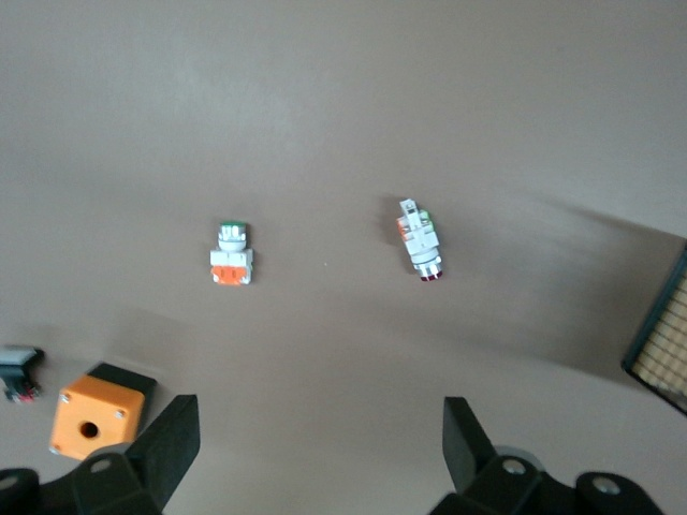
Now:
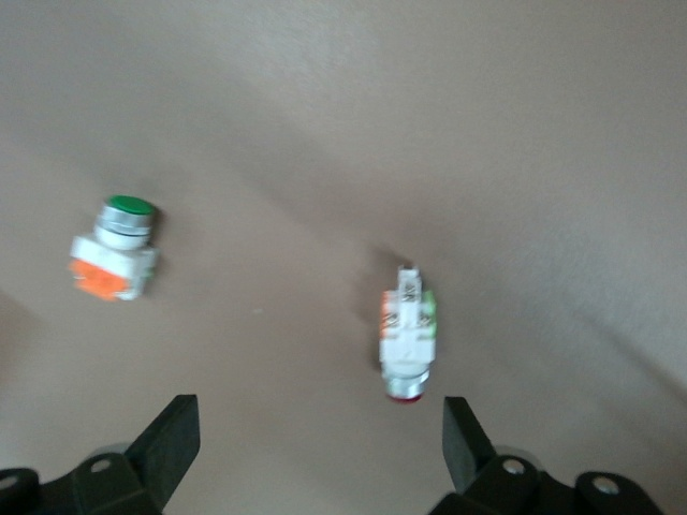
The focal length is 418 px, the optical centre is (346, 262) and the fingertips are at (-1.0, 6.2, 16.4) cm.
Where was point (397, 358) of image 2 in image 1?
[417, 250]
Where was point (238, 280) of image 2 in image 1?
[307, 249]
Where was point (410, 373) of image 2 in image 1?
[429, 258]
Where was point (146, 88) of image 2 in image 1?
[220, 155]
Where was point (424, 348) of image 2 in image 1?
[431, 237]
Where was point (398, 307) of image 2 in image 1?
[407, 221]
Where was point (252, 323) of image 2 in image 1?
[324, 273]
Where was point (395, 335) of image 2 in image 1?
[411, 236]
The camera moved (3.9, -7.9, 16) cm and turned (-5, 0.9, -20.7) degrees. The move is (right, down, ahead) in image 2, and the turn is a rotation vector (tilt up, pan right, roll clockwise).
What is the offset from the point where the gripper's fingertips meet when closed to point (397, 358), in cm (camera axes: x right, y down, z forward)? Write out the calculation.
Match in image 1: (417, 250)
Lens distortion: small
With the camera's turn undone = (417, 250) rotated by (5, -0.9, 20.7) degrees = (417, 239)
Shift in y = 239 - 358 = -119 px
Pixels from centre = 239 - 262 = -23 px
Depth = (focal length · move down - pixels from centre · move ahead) / shift = (418 · (-7.9) - (-23) · 16) / (-119) = (-3302.2 - (-368)) / (-119) = -2934.2 / (-119) = 24.7 cm
Right of the camera = (x - centre x) · depth / focal length = (397 - 346) · 24.7 / 418 = 3.0 cm
Down from the camera = (y - centre y) · depth / focal length = (358 - 262) · 24.7 / 418 = 5.7 cm
From the fingertips = (right, down, depth) - fingertips = (3.0, 5.7, 24.7) - (-1.0, 6.2, 16.4) = (4.0, -0.5, 8.3) cm
If I closed now, would that point be between the fingertips? no
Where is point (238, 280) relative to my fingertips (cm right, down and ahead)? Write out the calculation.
Match in image 1: (307, 249)
Lens distortion: small
With the camera's turn undone = (307, 249) rotated by (5, -0.9, 20.7) degrees = (314, 199)
Shift in y = 199 - 280 = -81 px
Pixels from centre = 199 - 262 = -63 px
Depth = (focal length · move down - pixels from centre · move ahead) / shift = (418 · (-7.9) - (-63) · 16) / (-81) = (-3302.2 - (-1008)) / (-81) = -2294.2 / (-81) = 28.3 cm
Right of the camera = (x - centre x) · depth / focal length = (238 - 346) · 28.3 / 418 = -7.3 cm
Down from the camera = (y - centre y) · depth / focal length = (280 - 262) · 28.3 / 418 = 1.2 cm
From the fingertips = (right, down, depth) - fingertips = (-7.3, 1.2, 28.3) - (-1.0, 6.2, 16.4) = (-6.3, -5.0, 11.9) cm
If I closed now, would that point be between the fingertips? no
